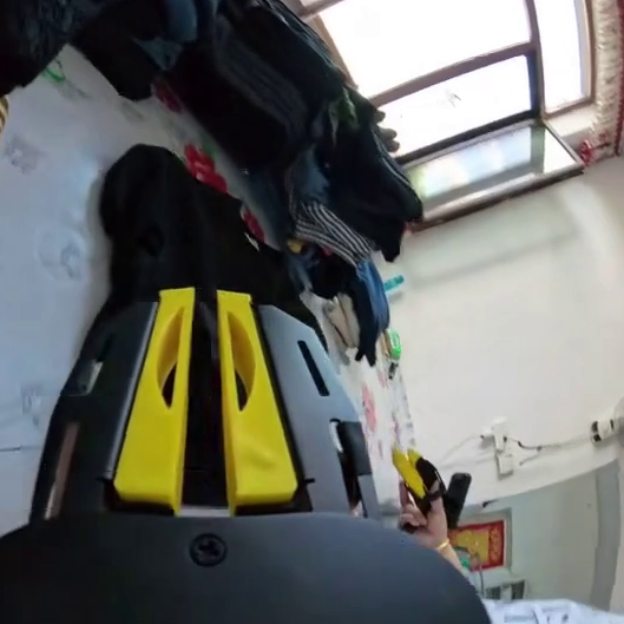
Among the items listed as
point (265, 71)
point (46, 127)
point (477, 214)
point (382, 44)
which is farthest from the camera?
point (477, 214)

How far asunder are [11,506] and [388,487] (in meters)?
1.632

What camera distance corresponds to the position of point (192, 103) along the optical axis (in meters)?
0.634

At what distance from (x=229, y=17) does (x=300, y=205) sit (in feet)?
1.494

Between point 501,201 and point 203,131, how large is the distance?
8.995 ft

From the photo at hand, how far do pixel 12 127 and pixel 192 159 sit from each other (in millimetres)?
404

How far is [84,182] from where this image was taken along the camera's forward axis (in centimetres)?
32.5

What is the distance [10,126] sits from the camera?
8.82 inches

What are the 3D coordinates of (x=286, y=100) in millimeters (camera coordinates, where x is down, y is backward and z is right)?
(-475, -664, -34)

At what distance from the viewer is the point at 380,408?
67.38 inches

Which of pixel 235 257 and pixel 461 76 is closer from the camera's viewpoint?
pixel 235 257

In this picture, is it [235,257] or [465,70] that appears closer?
[235,257]

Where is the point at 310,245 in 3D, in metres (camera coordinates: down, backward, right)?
(-0.183, -0.922, 0.000)

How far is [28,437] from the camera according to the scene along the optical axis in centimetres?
19.6

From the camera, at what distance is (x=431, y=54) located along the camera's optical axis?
201.5cm

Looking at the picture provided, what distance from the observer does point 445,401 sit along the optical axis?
2383mm

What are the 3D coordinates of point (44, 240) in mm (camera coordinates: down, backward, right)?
(-74, -258, -270)

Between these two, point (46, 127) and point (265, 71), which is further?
point (265, 71)

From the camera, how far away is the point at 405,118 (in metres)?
2.523

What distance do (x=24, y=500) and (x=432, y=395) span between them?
8.471ft

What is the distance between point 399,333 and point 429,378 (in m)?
0.446

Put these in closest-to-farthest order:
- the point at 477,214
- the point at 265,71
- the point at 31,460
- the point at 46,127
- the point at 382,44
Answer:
the point at 31,460, the point at 46,127, the point at 265,71, the point at 382,44, the point at 477,214

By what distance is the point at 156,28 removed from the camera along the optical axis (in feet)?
1.319
